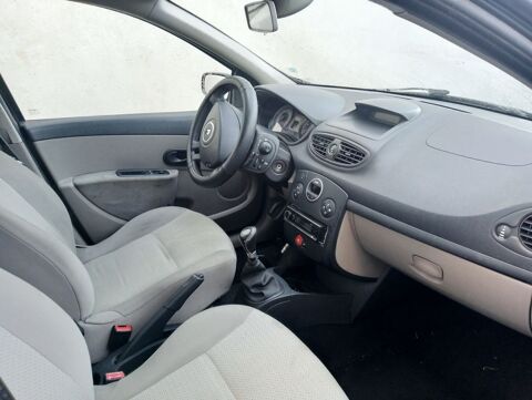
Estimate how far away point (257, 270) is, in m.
1.161
